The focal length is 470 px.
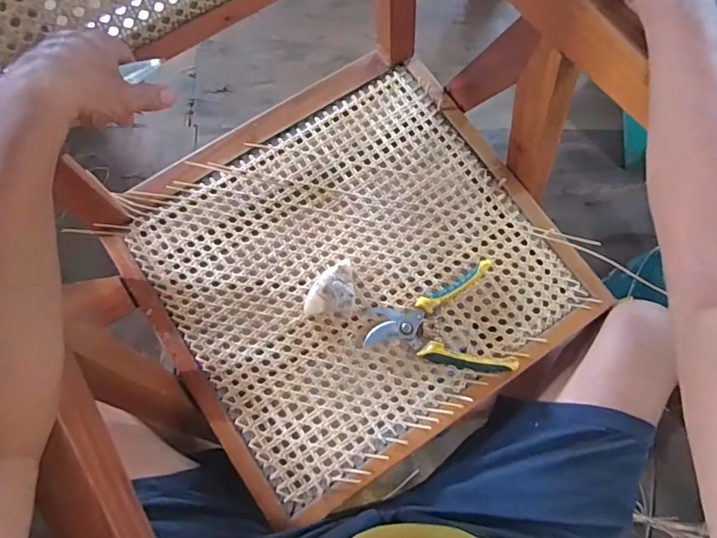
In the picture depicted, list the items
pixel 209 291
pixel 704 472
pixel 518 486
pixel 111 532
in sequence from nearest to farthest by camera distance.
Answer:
1. pixel 704 472
2. pixel 111 532
3. pixel 518 486
4. pixel 209 291

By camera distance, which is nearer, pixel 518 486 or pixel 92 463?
pixel 92 463

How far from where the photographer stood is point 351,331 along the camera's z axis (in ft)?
1.94

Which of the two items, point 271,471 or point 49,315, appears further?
point 271,471

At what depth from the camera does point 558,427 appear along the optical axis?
550mm

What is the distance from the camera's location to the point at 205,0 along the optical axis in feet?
1.45

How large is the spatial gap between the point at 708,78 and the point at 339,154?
1.380 ft

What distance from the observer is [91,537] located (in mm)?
290

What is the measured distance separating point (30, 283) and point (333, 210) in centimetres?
38.5

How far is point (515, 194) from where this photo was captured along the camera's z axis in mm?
632

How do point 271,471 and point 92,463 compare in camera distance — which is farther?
point 271,471

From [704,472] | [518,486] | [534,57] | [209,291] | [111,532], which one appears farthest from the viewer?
[209,291]

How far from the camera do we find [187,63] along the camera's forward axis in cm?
117.7

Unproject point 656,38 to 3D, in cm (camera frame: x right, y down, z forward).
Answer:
(22.5, -17.4, 35.3)

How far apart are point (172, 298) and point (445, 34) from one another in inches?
39.69

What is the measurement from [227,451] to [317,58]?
1007 mm

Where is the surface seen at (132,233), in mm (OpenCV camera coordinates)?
(-293, -46, 610)

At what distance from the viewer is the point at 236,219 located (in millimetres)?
618

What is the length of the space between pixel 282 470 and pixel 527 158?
0.49m

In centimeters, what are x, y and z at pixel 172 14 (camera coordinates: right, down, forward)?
(-17.2, -23.6, 43.4)

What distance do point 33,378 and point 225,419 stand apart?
30.6cm

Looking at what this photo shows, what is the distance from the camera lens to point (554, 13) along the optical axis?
1.443 ft

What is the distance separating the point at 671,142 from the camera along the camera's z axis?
33.3 cm
